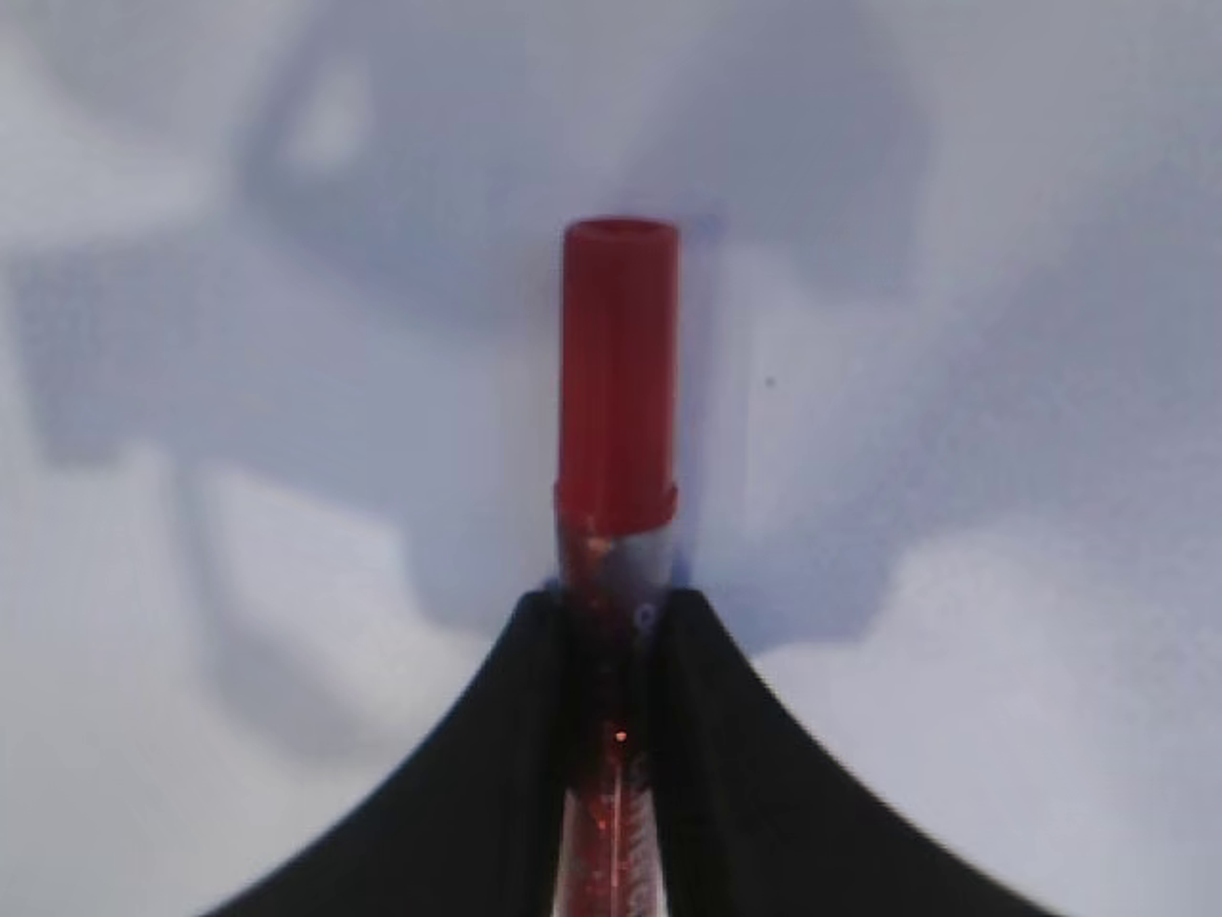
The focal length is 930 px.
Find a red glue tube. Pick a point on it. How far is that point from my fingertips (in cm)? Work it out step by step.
Where the fingertips would meet: pixel (606, 618), depth ≈ 12.1 cm
Red glue tube: pixel (617, 497), depth ≈ 10.2 cm
Forward = object depth − fingertip depth = 10.2 − 12.1 = -1.9 cm
Right of the fingertips ≈ 0.1 cm
Down from the fingertips ≈ -1.7 cm
Straight-line distance = √(forward² + right² + down²) = √((-1.9)² + 0.1² + (-1.7)²) = 2.6 cm
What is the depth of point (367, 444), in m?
0.12
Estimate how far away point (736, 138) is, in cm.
10.0
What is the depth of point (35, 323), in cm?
11.3
